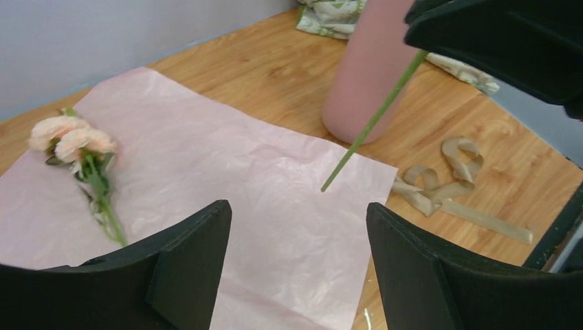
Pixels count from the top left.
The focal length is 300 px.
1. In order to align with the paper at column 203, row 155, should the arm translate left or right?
I'd say left.
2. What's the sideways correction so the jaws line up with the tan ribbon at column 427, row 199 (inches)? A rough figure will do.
I'd say 9 inches right.
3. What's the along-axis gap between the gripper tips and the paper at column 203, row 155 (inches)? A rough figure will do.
Roughly 10 inches.
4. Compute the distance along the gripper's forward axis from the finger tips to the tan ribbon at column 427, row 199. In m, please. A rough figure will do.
0.20 metres in the pointing direction.
